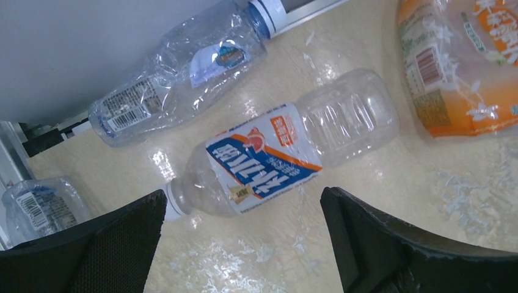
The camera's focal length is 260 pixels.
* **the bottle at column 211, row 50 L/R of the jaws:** Left
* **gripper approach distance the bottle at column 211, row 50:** 12.5 centimetres
